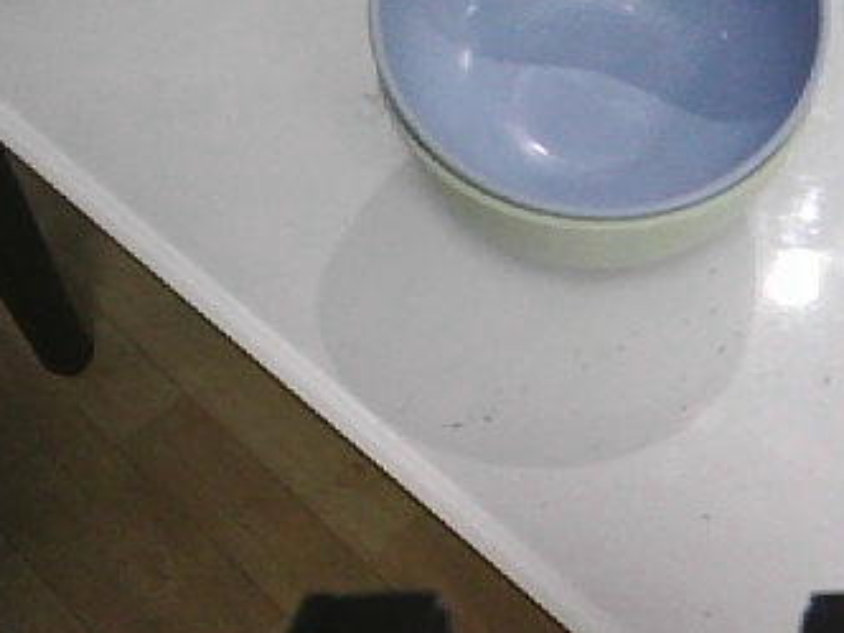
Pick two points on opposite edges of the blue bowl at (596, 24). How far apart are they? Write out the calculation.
True size ≈ 13.3 cm
Opposite edges: (372, 16), (819, 16)
Size in the image = 819 - 372 = 447 px
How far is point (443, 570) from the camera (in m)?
1.13
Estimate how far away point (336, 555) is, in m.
1.14
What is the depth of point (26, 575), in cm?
112.3
